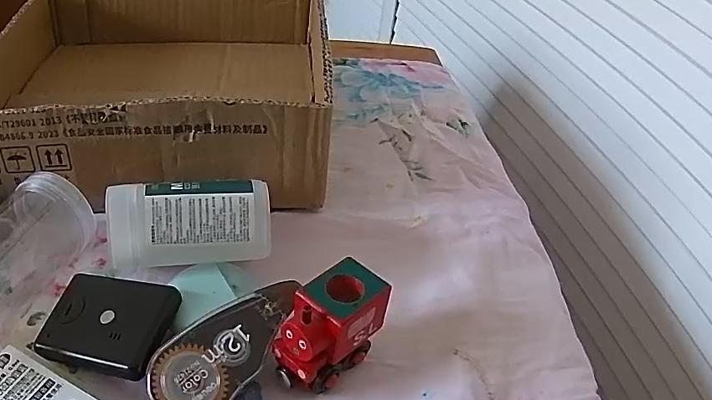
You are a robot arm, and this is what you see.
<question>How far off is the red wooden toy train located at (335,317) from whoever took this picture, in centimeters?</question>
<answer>26.8</answer>
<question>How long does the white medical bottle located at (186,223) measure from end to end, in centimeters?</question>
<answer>8.2</answer>
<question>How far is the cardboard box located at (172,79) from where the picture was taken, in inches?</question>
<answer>19.2</answer>
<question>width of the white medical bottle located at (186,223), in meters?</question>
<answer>0.042</answer>
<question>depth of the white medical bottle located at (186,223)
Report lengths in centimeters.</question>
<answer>30.8</answer>
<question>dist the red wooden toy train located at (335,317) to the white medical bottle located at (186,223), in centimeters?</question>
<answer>9.3</answer>
